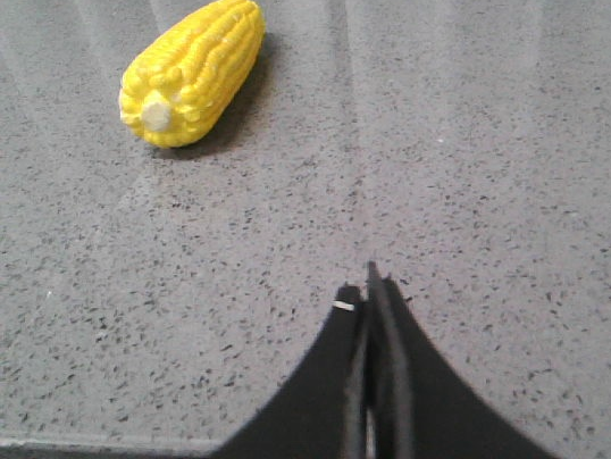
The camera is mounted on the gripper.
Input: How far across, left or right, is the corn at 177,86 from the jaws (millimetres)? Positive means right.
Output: -90
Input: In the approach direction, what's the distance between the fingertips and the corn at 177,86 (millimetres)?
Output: 165
